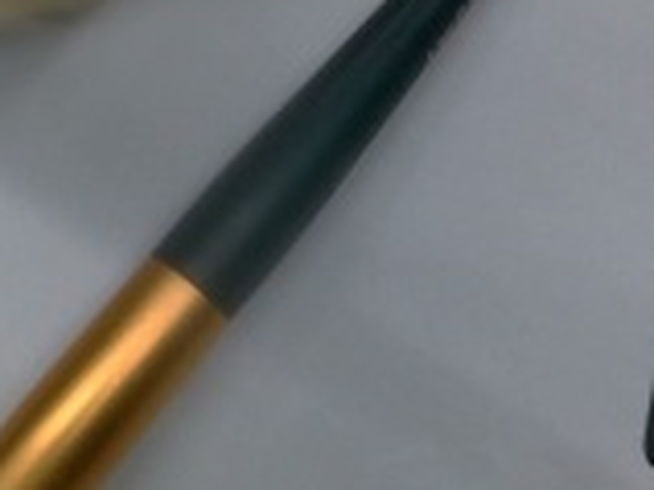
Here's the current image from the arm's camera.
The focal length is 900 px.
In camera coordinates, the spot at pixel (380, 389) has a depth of 15.3 cm.
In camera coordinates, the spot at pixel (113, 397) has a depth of 13.0 cm.
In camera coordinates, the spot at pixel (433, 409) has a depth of 15.4 cm.
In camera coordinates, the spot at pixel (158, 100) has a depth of 15.6 cm.
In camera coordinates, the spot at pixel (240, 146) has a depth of 15.7 cm.
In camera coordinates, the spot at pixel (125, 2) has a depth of 15.8 cm.
